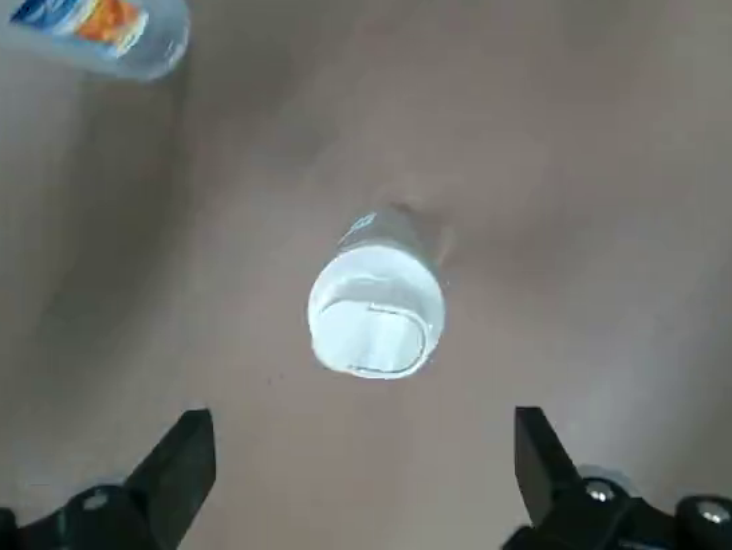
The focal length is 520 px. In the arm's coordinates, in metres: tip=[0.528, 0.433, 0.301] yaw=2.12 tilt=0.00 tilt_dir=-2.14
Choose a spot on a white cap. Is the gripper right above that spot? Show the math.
White cap: at (376, 301)
Spot straight below the gripper: (375, 363)
Offset right in the image ~ 0.000 m
Offset up in the image ~ 0.023 m
Image right, in the arm's axes = (cos(yaw), sin(yaw)) = (cos(2.12), sin(2.12)) = (-0.522, 0.853)
Image up, in the arm's axes = (-sin(yaw), cos(yaw)) = (-0.853, -0.522)
Move = offset right * image right + offset up * image up = 0.000 * (-0.522, 0.853) + 0.023 * (-0.853, -0.522) = (-0.020, -0.012) m
Target = tip + move = (0.528, 0.433) + (-0.020, -0.012) = (0.508, 0.421) m
Length of the move = sqrt((-0.020)**2 + (-0.012)**2) = 0.023 m
Lined up (within 0.02 m)? 0.023 >= 0.02, so no
